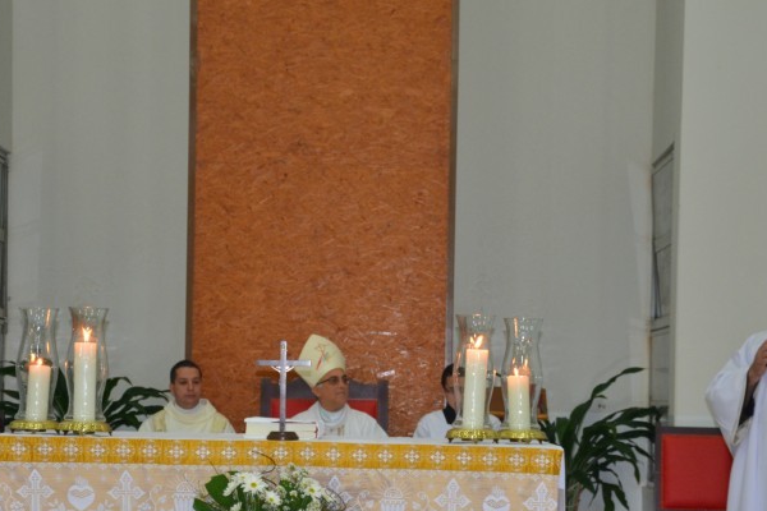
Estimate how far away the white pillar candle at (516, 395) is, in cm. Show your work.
Edge pixels: (518, 368), (518, 431)
Physical size: about 24.0 cm
Apparent size = 431 - 368 = 63 px
Focal length: about 1230 px
Depth = focal length * physical size / apparent size = 1230 * 24.0 / 63 = 468.6 cm
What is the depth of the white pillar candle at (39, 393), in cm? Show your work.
Edge pixels: (40, 357), (35, 422)
Physical size: about 26.0 cm
Apparent size = sqrt((40 - 35)^2 + (422 - 357)^2) = 65 px
Depth = focal length * physical size / apparent size = 1230 * 26.0 / 65 = 492.0 cm
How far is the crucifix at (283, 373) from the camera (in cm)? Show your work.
Edge pixels: (284, 340), (269, 439)
Physical size: about 39.7 cm
Apparent size = sqrt((284 - 269)^2 + (439 - 340)^2) = 100 px
Depth = focal length * physical size / apparent size = 1230 * 39.7 / 100 = 488.3 cm
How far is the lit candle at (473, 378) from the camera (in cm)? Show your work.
Edge pixels: (477, 334), (473, 433)
Physical size: about 37.2 cm
Apparent size = sqrt((477 - 473)^2 + (433 - 334)^2) = 99 px
Depth = focal length * physical size / apparent size = 1230 * 37.2 / 99 = 462.2 cm
